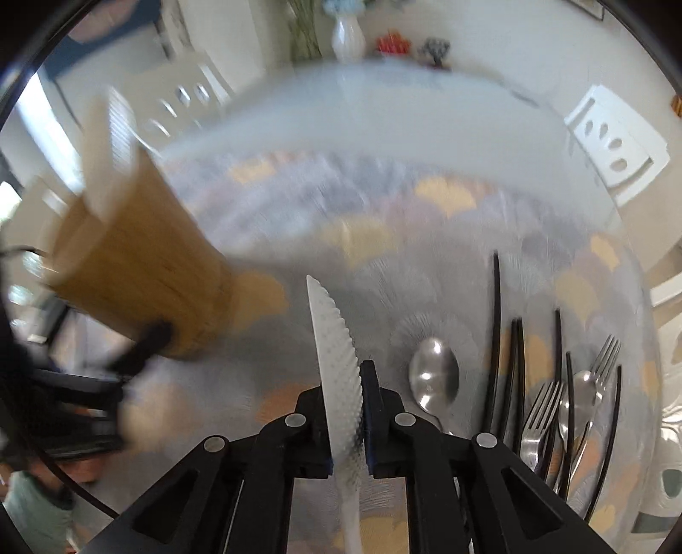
How far apart, point to point, are the table @ x=384, y=107 and the white rice paddle @ x=337, y=362, in centimetres? Just the number. 38.9
What is the direct line distance between the spot at pixel x=234, y=294 and the steel spoon @ x=433, y=375, in centimetres? Just the number. 14.3
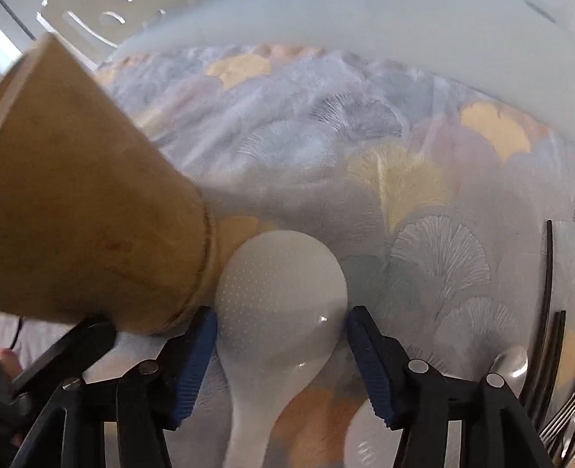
How far apart, point to point, are the spot at pixel x=165, y=413 and the white rice paddle @ x=276, y=306, in centimetres? Just the number. 6.6
What is the direct line distance between the spot at pixel x=493, y=281 and the spot at pixel x=495, y=210, in centimetres? Just the number. 3.9
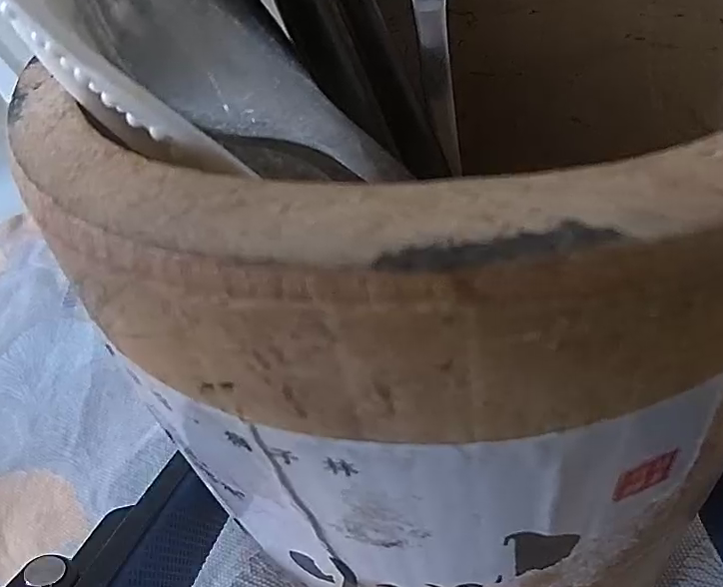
How far apart, point to point, are the worn wooden holder @ x=452, y=305 and the spot at pixel x=244, y=394, in centimetres? Just the number. 1.7
What is the direct line distance between the spot at pixel x=706, y=222 and the spot at pixel x=576, y=22, in centimetres? Just the number. 7.0
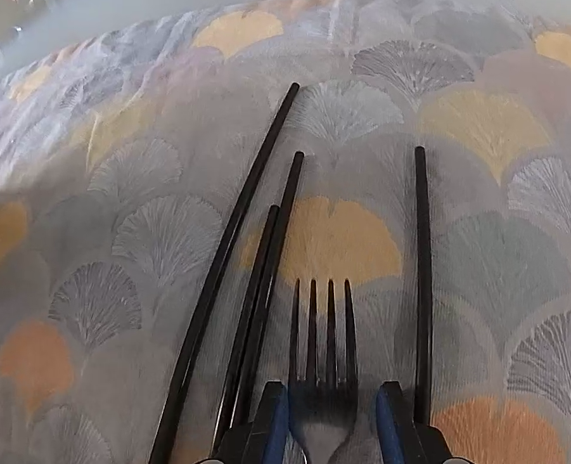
How far apart, point to point, are the cloth among black chopsticks @ x=253, y=253 and the steel fork @ x=324, y=413, in centimetres? Just the number. 6.5
What is the direct line distance between the spot at pixel x=474, y=89 and the spot at pixel x=547, y=398, in centimetres? Just the number. 13.6
